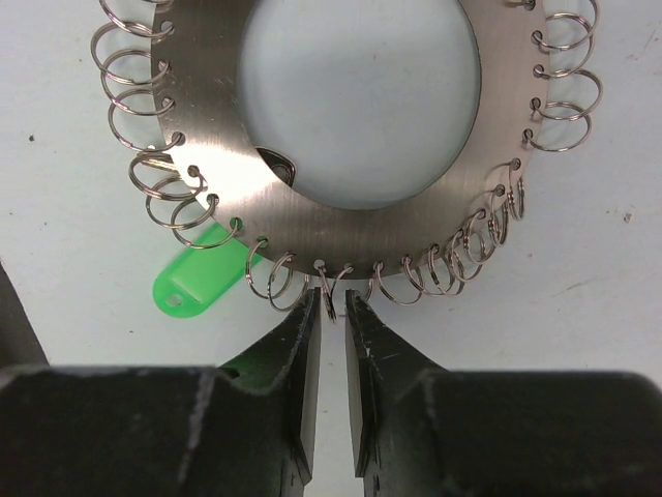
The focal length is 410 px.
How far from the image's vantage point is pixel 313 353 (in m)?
0.122

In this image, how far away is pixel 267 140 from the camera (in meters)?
0.146

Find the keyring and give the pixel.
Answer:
(310, 223)

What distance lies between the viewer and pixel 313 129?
14.7cm

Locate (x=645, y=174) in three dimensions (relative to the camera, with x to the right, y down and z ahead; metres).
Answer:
(0.134, -0.033, 0.172)

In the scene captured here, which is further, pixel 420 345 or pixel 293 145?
pixel 420 345

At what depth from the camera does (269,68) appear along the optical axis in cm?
13.9

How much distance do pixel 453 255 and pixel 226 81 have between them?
0.107 m

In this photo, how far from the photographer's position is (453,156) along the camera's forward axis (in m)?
0.158

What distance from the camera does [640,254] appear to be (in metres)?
0.184

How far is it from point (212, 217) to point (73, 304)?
0.215ft

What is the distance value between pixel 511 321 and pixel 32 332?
203 mm

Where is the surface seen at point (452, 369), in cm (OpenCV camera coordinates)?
(5.4, 5.5, 18.7)

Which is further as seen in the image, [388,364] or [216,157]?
[216,157]

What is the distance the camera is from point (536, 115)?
0.510 ft

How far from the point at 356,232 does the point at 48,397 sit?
0.126m

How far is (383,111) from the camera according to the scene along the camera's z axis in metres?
0.149
